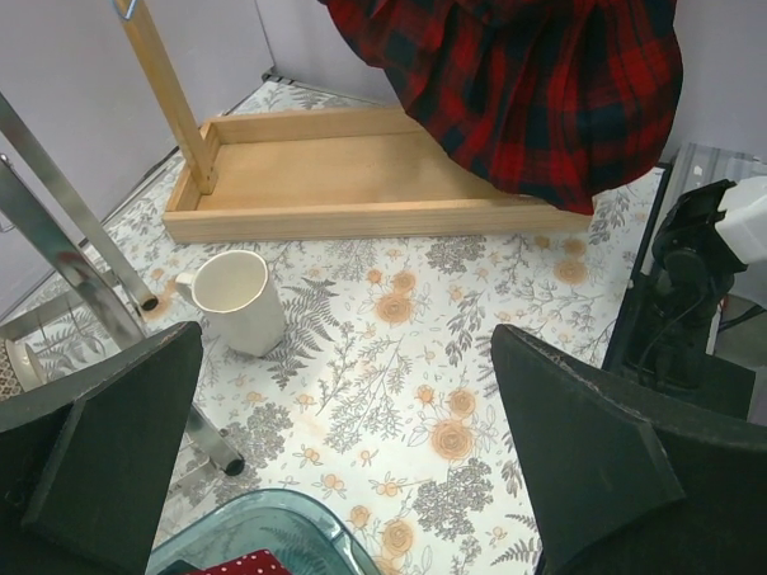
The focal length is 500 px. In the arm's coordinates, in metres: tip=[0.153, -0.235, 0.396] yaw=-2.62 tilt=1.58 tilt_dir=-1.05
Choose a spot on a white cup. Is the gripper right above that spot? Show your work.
White cup: pixel (231, 288)
Going straight down, the gripper lands at: (395, 569)
Gap right in the picture ≈ -0.164 m
Gap up in the picture ≈ 0.259 m
Picture right, in the arm's axes = (cos(yaw), sin(yaw)) = (cos(-2.62), sin(-2.62)) = (-0.867, -0.498)
Picture up, in the arm's axes = (-sin(yaw), cos(yaw)) = (0.498, -0.867)
Move = gap right × picture right + gap up × picture up = -0.164 × (-0.867, -0.498) + 0.259 × (0.498, -0.867) = (0.271, -0.143) m
Goal = tip + move = (0.153, -0.235) + (0.271, -0.143) = (0.424, -0.378) m
Length of the move = √(0.271² + (-0.143)²) = 0.306 m
Lined up (within 0.02 m)? 0.306 ≥ 0.02, so no
